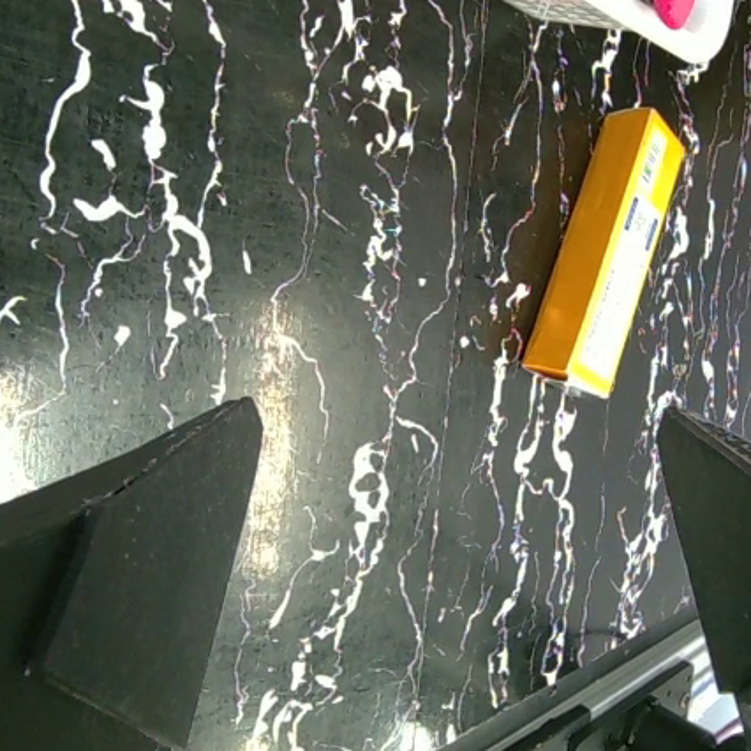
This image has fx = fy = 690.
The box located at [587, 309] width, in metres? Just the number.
0.057

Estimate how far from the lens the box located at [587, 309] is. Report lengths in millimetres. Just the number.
417

